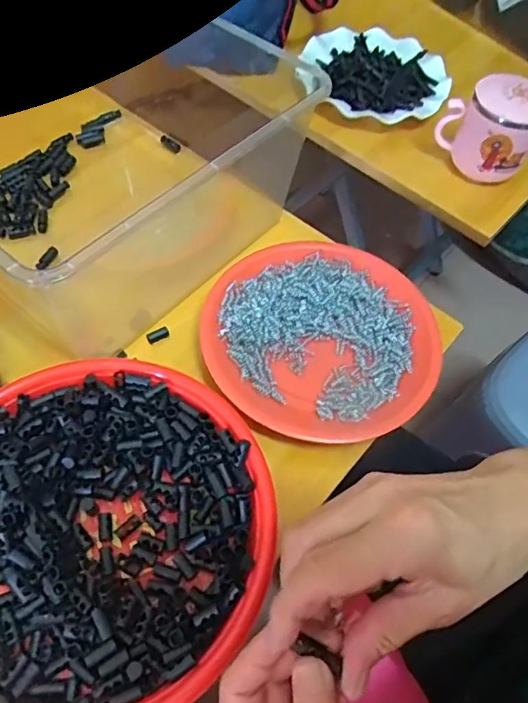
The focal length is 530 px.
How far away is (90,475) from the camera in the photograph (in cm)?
36.8

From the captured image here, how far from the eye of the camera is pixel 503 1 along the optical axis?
71.0cm

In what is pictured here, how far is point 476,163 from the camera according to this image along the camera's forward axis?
1.869 feet

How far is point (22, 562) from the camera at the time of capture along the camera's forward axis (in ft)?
1.103

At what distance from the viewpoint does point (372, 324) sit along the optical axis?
463 millimetres

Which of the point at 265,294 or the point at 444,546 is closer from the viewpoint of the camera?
the point at 444,546

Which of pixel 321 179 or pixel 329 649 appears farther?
pixel 321 179

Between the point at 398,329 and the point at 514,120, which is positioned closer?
the point at 398,329

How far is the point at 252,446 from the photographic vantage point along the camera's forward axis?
379 mm

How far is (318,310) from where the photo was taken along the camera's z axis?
0.464m

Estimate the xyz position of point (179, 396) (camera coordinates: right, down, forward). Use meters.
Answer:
(-0.065, 0.034, 0.403)

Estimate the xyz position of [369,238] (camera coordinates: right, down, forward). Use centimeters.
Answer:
(26.3, -28.2, 131.4)

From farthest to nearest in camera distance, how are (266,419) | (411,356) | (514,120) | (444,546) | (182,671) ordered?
(514,120) → (411,356) → (266,419) → (182,671) → (444,546)

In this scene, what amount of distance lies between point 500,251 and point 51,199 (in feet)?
3.054

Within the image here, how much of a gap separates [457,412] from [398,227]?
497mm

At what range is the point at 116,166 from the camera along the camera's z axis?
1.850ft

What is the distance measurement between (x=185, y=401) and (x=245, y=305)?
0.102m

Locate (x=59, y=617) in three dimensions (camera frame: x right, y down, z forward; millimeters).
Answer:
(-125, 162, 322)

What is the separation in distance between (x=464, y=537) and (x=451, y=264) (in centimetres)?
103.5

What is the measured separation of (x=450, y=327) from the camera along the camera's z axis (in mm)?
493

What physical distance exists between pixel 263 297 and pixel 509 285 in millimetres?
890

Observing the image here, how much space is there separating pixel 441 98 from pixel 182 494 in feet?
1.790

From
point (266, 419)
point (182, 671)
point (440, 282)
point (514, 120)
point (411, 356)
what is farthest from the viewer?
point (440, 282)
